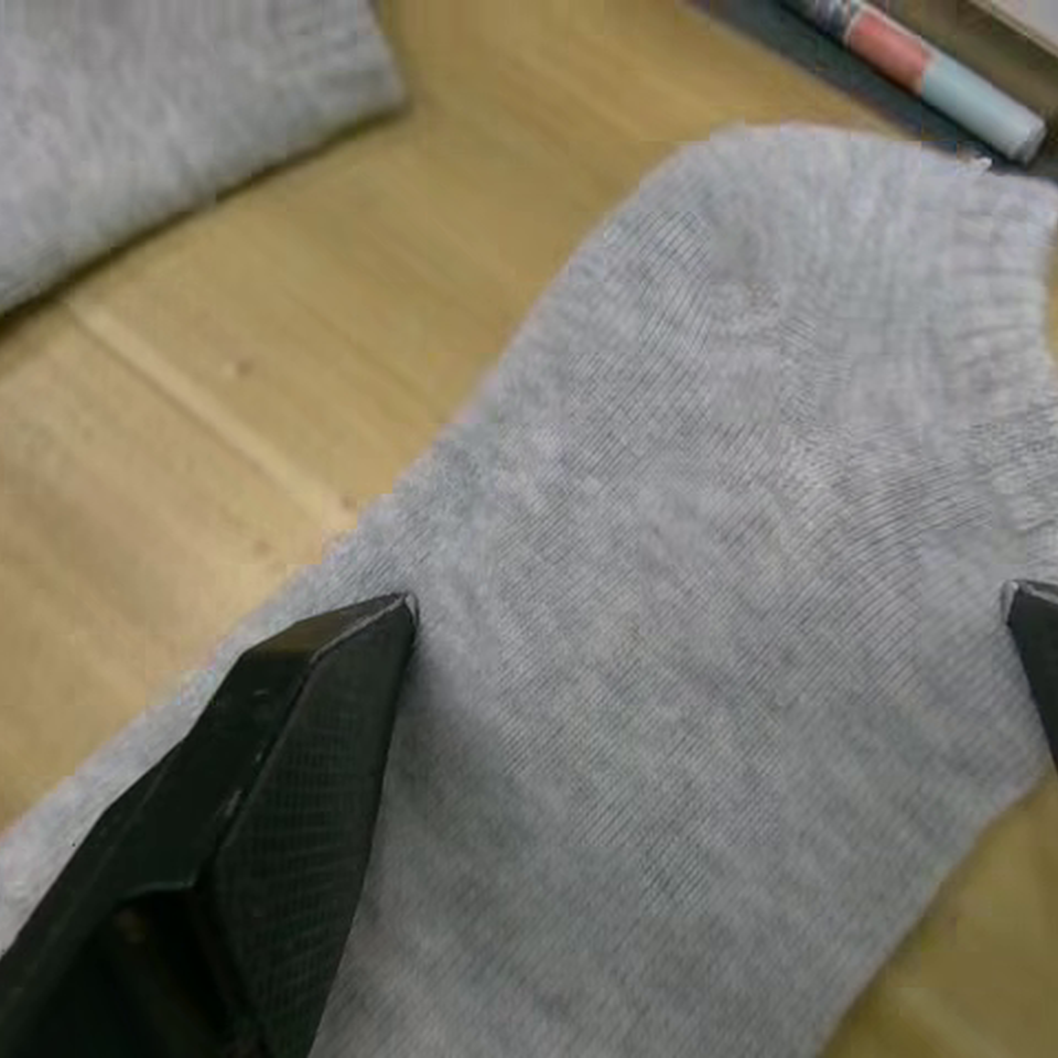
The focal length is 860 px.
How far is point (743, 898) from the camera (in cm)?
9.6
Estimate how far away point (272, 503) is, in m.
0.127
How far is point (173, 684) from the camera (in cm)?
11.4
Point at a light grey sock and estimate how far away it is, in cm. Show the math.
Position in the image: (715, 721)
Edge pixels: (383, 501), (871, 976)
Span in pixels = √((871 − 383)² + (976 − 501)²) = 681 px
True span ≈ 8.5 cm
Distance = focal length × true span / span in pixels = 860 × 8.5 / 681 = 10.7 cm
